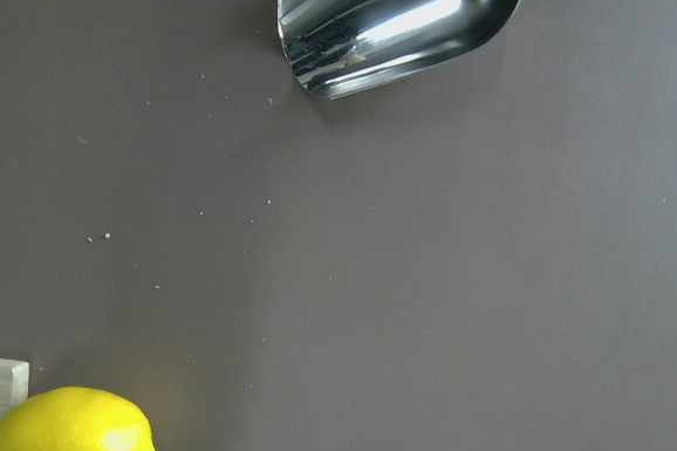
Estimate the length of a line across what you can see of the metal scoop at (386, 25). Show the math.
Actual size ≈ 13.2 cm
Opposite edges: (278, 25), (503, 25)
Apparent size = 503 - 278 = 225 px
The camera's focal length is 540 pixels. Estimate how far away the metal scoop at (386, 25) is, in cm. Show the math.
Depth = focal length × actual size / apparent size = 540 × 13.2 / 225 = 31.7 cm
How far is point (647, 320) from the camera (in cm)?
35.1
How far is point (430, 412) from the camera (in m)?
0.350
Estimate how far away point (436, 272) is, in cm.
34.6
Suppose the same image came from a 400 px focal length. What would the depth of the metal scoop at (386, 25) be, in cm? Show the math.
Depth = focal length × actual size / apparent size = 400 × 13.2 / 225 = 23.5 cm
